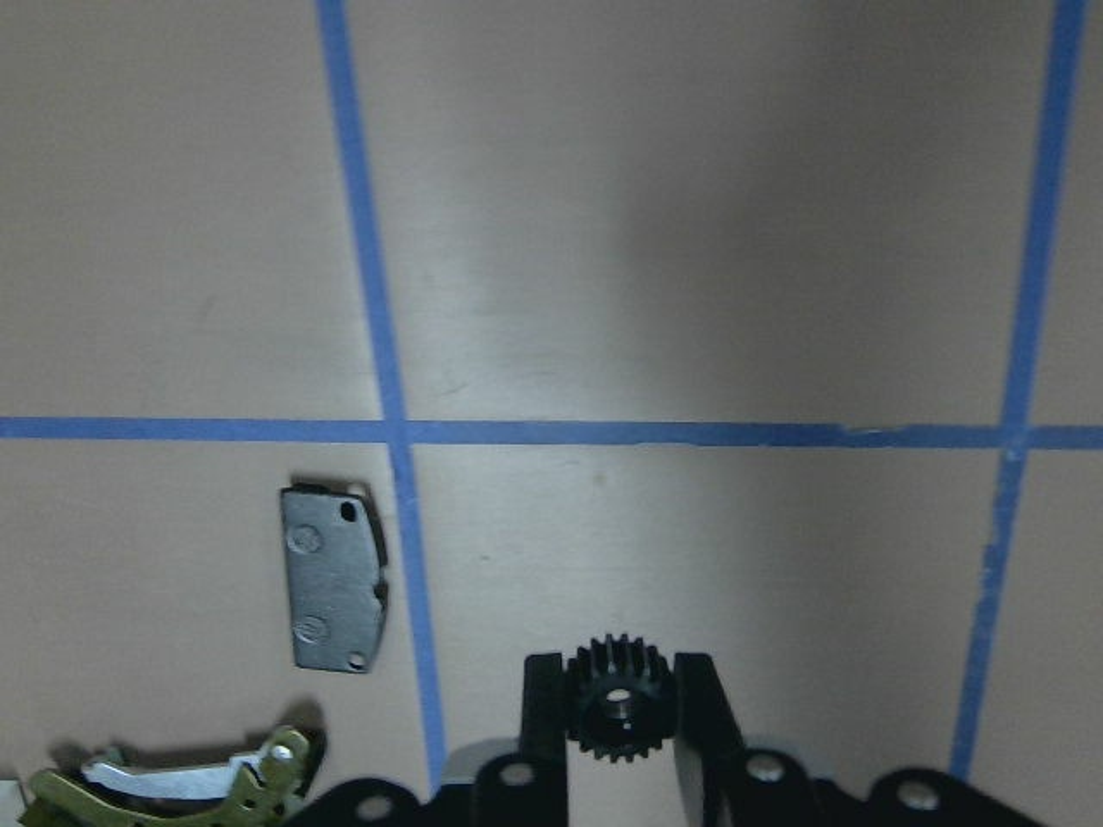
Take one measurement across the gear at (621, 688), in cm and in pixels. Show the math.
Physical size ≈ 2.2 cm
Edges: (621, 636), (621, 757)
Apparent size = 757 - 636 = 121 px
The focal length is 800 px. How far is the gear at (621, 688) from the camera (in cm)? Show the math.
Distance from the camera = focal length × physical size / apparent size = 800 × 2.2 / 121 = 14.5 cm
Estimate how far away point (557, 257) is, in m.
0.298
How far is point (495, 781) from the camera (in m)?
0.111
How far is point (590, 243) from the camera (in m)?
0.295
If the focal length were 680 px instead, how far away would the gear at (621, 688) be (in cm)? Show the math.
Distance from the camera = focal length × physical size / apparent size = 680 × 2.2 / 121 = 12.4 cm
